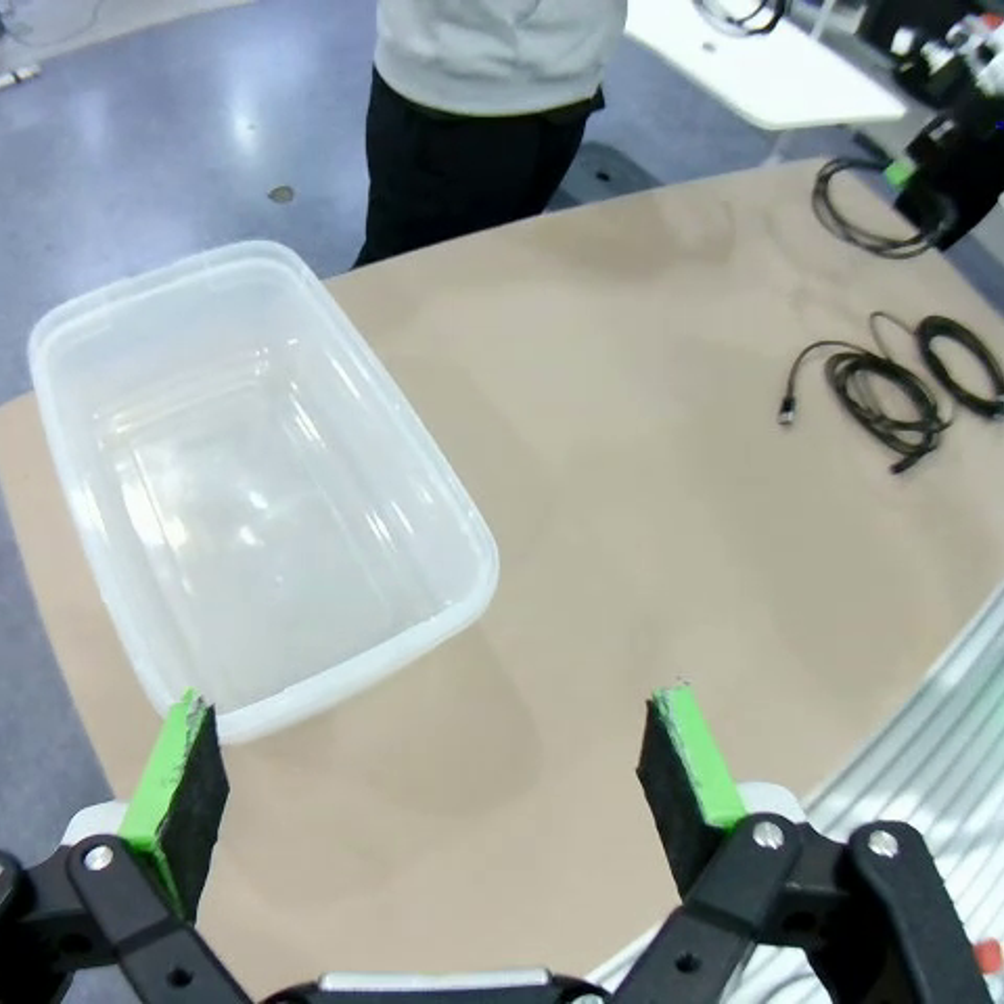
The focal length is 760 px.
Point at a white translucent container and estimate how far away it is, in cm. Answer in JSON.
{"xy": [289, 542], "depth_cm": 53.3}
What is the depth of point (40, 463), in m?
0.551
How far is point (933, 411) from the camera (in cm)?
69.2
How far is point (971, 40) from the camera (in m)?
0.551
